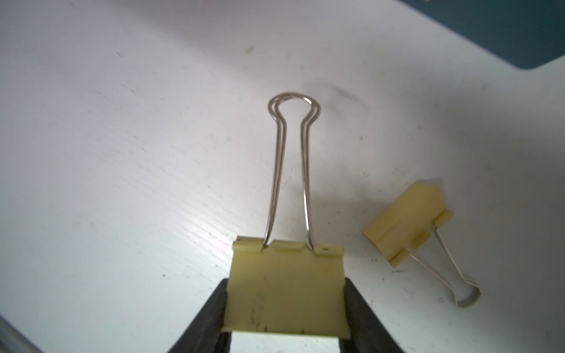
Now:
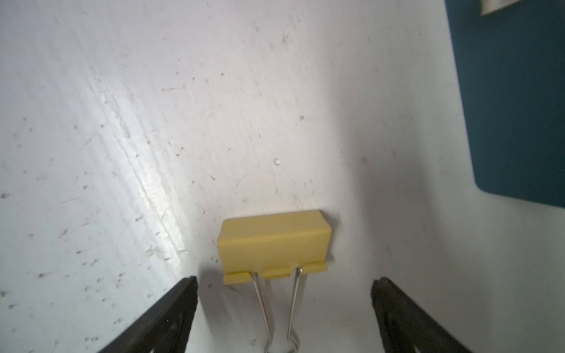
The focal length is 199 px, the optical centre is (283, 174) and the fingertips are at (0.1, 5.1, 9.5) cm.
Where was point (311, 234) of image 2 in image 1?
[422, 198]
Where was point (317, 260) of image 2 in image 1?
[442, 211]
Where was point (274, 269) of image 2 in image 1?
[419, 238]
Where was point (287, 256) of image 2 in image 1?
[418, 224]
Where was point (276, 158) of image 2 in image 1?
[364, 172]
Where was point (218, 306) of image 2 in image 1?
[398, 289]
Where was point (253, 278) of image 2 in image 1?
[408, 252]
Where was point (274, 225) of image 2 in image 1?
[396, 211]
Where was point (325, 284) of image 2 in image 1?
[462, 225]
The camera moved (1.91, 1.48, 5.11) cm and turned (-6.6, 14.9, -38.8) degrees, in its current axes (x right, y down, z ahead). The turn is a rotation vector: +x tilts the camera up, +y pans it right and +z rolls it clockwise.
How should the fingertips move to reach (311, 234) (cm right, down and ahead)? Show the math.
Same point in image 1: (422, 198)
Lens distortion: small, but non-square pixels can throw off triangulation
Depth by eye ≈ 8.8 cm
Right of the camera ≈ 1.3 cm
Down from the camera ≈ 2.5 cm
Offset = (right, down, depth) - fingertips = (1.3, 2.5, 8.8) - (0.1, 5.1, 9.5) = (1.2, -2.6, -0.7) cm
Between the fingers? no
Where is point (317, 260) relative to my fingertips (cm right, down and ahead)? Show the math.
Same point in image 1: (442, 211)
Lens distortion: small, but non-square pixels can throw off triangulation
Depth by eye ≈ 9.6 cm
Right of the camera ≈ 1.7 cm
Down from the camera ≈ 3.9 cm
Offset = (right, down, depth) - fingertips = (1.7, 3.9, 9.6) - (0.1, 5.1, 9.5) = (1.6, -1.2, 0.1) cm
Between the fingers? maybe
